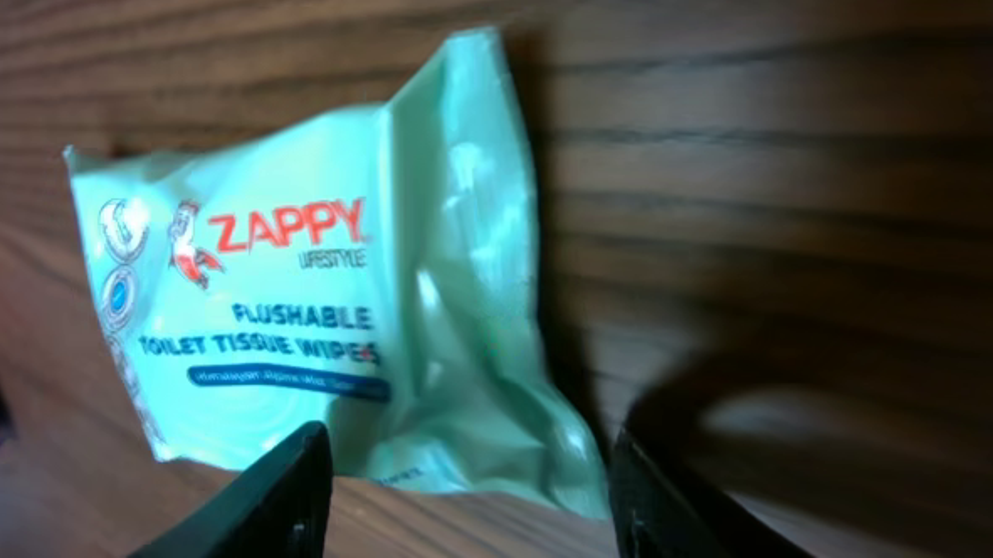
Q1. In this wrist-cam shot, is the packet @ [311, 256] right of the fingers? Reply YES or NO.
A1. NO

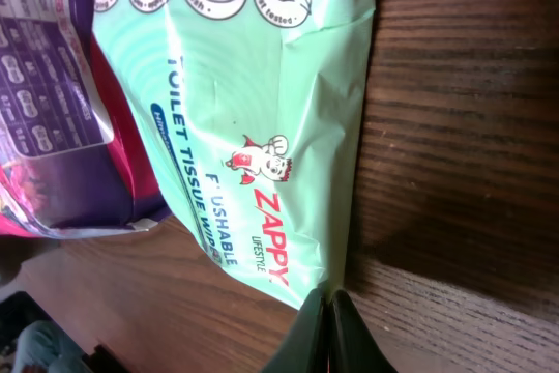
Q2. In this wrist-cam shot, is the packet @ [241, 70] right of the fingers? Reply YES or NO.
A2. NO

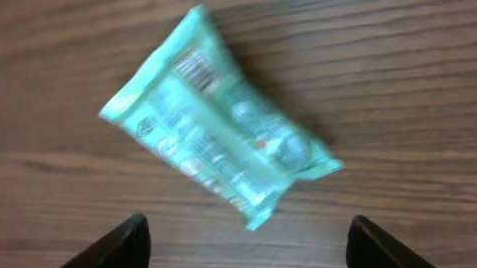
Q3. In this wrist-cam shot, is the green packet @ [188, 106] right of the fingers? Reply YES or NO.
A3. NO

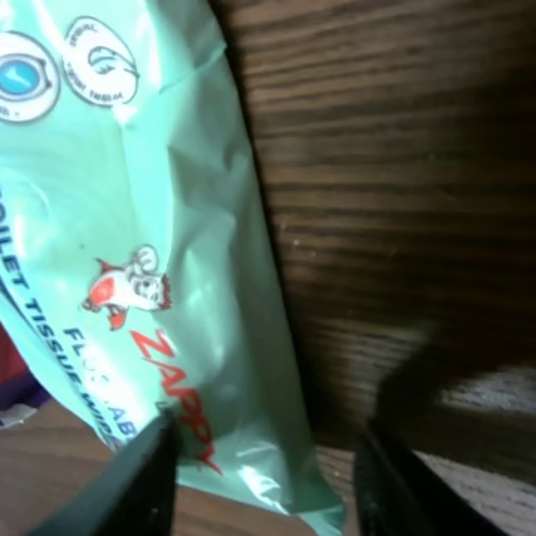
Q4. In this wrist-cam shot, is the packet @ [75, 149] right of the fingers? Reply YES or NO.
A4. NO

